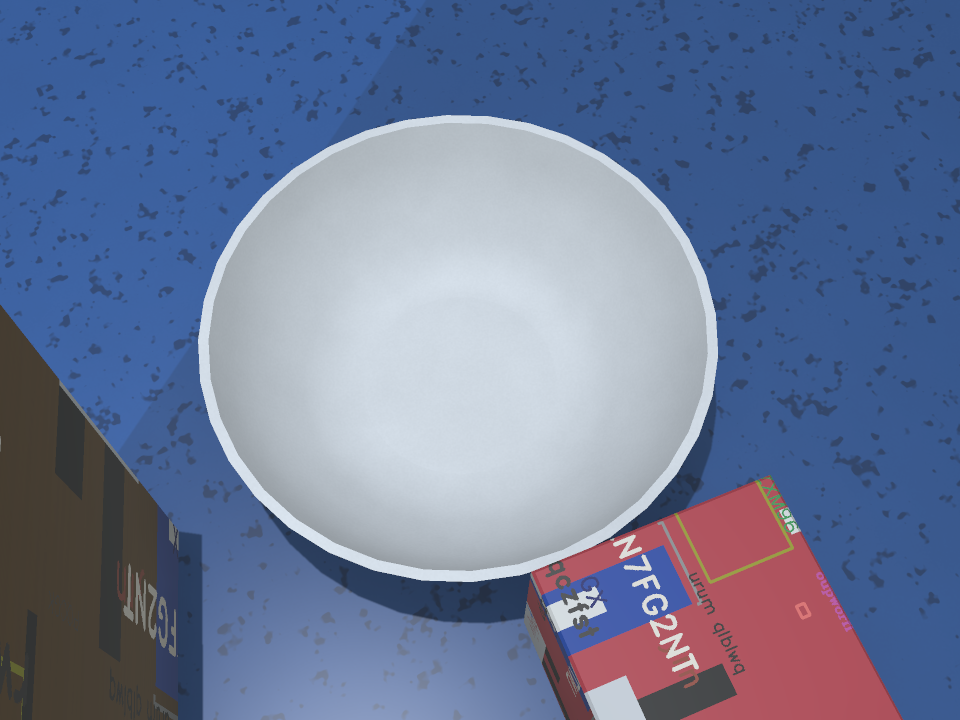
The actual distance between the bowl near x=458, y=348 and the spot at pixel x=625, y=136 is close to 4 in.
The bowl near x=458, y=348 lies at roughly 15 in from the camera.
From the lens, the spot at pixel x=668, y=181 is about 17 in away.
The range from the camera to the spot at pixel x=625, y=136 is 17 in.
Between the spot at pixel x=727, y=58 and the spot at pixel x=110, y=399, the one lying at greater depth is the spot at pixel x=727, y=58.
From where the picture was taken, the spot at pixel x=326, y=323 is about 15 in away.
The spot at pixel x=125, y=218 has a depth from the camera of 16 in.
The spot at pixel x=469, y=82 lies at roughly 17 in from the camera.
